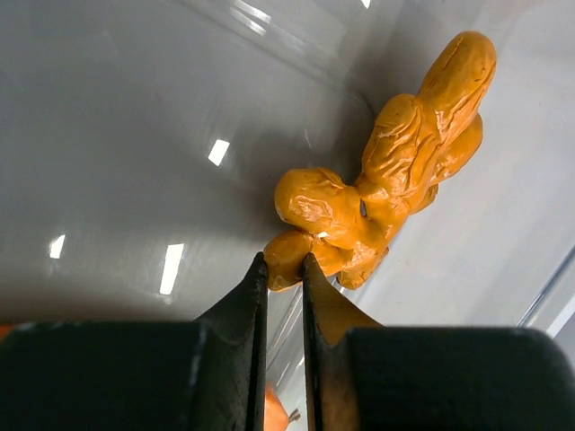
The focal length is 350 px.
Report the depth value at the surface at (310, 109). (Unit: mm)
147mm
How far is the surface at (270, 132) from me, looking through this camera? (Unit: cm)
14.2cm
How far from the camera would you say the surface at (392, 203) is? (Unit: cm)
14.6cm
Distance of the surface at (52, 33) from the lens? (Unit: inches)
3.7in
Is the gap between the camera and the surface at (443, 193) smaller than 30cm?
yes
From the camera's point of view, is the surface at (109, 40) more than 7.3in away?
no
